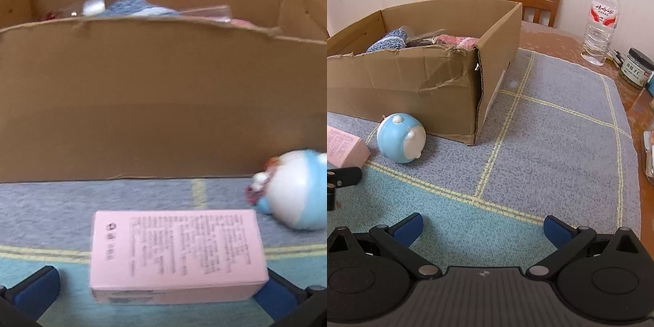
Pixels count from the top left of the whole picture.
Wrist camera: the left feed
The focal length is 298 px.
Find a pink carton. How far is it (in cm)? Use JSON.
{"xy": [178, 254], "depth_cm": 12.2}
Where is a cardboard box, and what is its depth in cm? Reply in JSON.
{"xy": [152, 106], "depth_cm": 12.6}
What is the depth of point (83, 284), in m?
0.14
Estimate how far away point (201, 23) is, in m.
0.09
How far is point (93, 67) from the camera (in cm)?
10.8
